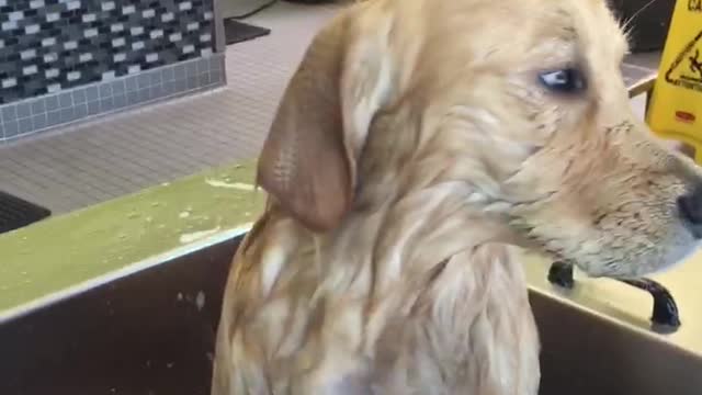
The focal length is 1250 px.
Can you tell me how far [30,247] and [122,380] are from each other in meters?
0.13

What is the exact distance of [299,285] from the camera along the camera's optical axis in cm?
78

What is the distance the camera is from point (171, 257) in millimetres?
981

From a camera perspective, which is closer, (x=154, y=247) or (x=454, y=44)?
(x=454, y=44)

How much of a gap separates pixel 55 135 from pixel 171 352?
760 mm

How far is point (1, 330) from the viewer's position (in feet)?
2.93

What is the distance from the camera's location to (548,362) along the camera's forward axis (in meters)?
0.98

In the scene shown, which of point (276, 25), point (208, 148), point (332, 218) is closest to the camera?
point (332, 218)

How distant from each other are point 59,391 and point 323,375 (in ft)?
0.90

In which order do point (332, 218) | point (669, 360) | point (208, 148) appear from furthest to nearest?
point (208, 148) > point (669, 360) > point (332, 218)

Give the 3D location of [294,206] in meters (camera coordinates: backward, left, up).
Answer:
(-0.69, 0.03, -0.01)

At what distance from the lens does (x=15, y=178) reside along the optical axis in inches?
60.1

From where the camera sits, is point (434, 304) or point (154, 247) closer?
point (434, 304)

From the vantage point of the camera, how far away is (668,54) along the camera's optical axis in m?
1.08

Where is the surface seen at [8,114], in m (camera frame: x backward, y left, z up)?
(-1.65, 0.45, 0.11)

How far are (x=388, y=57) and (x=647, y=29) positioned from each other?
1.40 metres

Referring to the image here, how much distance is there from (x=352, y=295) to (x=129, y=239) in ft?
1.00

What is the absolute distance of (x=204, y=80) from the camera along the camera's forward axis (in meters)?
1.86

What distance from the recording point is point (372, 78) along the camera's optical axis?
702 millimetres

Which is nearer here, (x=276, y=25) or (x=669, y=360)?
(x=669, y=360)

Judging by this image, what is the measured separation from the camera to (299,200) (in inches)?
27.2

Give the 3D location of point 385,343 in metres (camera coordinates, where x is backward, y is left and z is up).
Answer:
(-0.77, -0.02, -0.09)

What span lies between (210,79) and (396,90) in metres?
1.18
